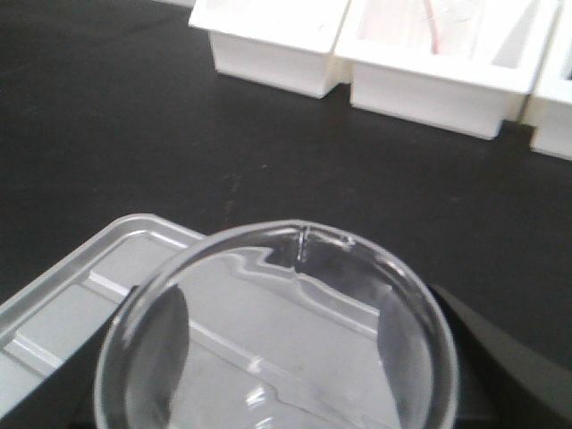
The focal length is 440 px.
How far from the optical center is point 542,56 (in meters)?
0.330

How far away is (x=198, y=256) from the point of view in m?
0.102

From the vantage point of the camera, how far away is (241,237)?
10.7 centimetres

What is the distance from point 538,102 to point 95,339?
345 millimetres

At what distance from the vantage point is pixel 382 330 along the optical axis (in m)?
0.112

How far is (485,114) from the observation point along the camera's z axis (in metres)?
0.356

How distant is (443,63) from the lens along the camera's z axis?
13.66 inches

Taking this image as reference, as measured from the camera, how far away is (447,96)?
0.360 meters

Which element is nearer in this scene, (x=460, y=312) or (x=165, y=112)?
(x=460, y=312)

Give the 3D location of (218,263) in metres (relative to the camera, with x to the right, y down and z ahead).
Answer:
(-0.016, 0.015, 0.105)

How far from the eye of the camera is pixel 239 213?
0.971 feet

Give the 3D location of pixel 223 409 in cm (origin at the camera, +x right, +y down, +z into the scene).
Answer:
(-1.9, 6.3, 13.3)

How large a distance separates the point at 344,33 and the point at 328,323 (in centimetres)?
26.4

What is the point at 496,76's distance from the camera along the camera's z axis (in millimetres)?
336

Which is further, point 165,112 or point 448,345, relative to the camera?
point 165,112

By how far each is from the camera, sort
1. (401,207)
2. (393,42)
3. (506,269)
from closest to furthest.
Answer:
1. (506,269)
2. (401,207)
3. (393,42)

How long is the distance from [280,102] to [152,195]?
188 mm

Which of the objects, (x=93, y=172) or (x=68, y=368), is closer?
(x=68, y=368)

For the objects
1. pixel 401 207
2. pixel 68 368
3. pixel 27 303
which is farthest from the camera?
pixel 401 207

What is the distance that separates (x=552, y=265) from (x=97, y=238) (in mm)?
266

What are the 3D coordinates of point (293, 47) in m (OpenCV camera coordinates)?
(0.006, -0.135, 0.390)

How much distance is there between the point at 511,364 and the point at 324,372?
144mm

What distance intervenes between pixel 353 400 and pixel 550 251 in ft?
0.539
